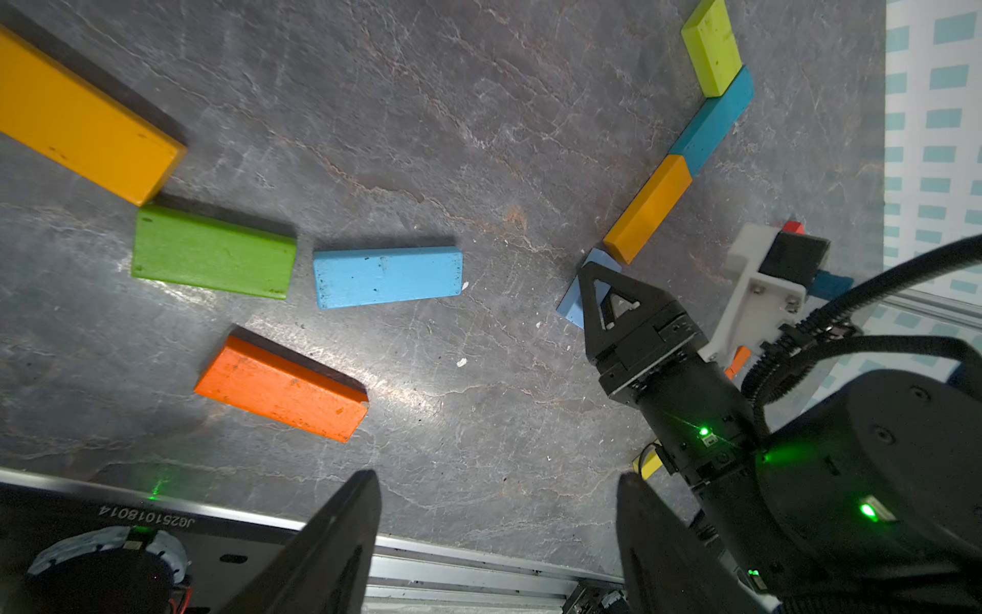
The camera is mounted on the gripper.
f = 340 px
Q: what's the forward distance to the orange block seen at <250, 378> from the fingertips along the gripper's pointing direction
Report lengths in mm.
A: 89 mm
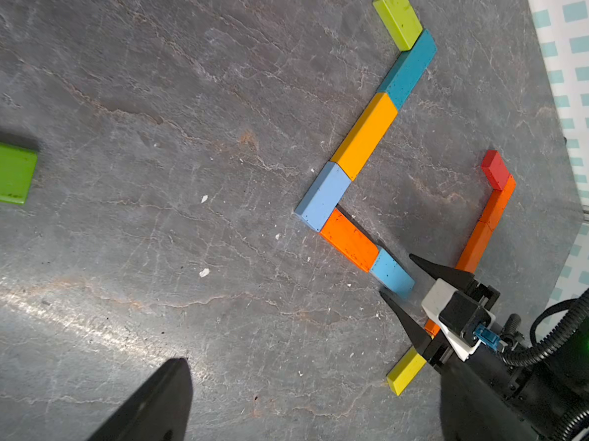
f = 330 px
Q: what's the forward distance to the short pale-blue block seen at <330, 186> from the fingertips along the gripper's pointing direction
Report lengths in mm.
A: 229 mm
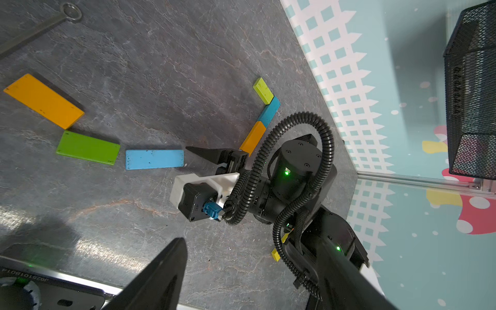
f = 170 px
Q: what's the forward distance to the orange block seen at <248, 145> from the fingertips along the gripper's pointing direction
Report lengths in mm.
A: 314 mm
